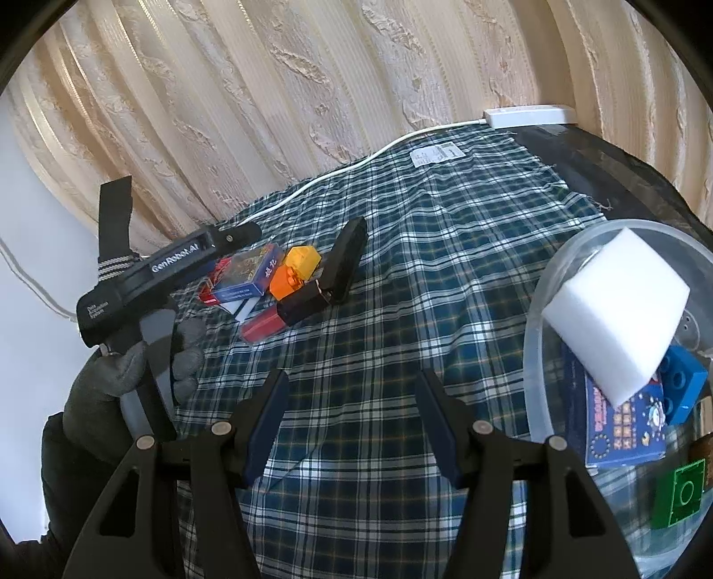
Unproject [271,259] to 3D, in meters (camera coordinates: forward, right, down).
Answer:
(0.258, -0.079, -0.044)

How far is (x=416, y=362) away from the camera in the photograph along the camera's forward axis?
0.565ft

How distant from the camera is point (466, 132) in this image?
376 millimetres

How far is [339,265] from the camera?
0.764 ft

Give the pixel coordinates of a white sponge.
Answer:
[616, 321]

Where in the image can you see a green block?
(679, 495)

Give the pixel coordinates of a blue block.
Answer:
(682,387)

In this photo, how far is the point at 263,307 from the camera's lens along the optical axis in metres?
0.285

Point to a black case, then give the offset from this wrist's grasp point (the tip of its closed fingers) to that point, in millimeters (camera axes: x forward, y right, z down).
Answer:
(346, 267), offset (111, -6, -70)

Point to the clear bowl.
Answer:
[534, 357]

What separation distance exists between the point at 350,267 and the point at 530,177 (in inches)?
9.20

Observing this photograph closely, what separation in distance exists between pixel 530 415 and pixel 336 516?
0.119m

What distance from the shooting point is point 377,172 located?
39.3cm

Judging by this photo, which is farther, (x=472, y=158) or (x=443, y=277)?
(x=472, y=158)

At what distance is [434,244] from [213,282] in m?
0.229

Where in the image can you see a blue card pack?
(623, 432)

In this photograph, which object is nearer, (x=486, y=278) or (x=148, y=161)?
(x=486, y=278)

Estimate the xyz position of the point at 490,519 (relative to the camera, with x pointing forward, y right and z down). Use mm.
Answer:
(40, 31, 48)

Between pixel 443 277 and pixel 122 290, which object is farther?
pixel 443 277

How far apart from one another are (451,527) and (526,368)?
9.0cm

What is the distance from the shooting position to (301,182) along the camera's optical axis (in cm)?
50.2

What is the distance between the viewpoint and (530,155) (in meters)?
0.267

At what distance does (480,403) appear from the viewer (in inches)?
5.36
